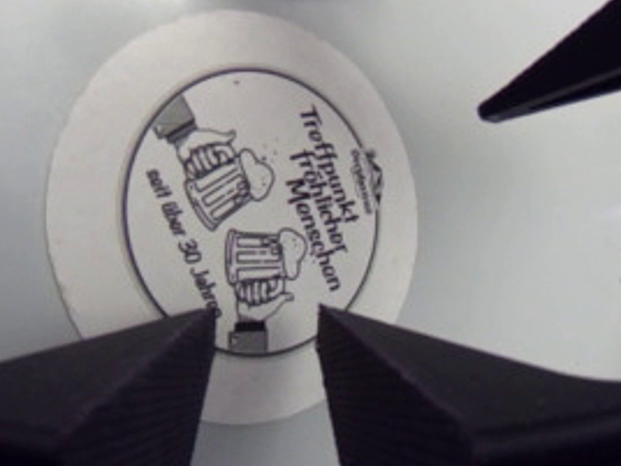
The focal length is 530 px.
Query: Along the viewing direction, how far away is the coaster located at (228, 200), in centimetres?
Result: 12.3 cm.
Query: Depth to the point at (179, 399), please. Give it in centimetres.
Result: 8.9 cm.
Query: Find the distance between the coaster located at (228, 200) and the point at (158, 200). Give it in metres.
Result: 0.017 m.
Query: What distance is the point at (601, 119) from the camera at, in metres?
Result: 0.241 m.
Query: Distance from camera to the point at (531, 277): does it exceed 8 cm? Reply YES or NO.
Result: YES.
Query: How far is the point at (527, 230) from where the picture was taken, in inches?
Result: 7.6 in.
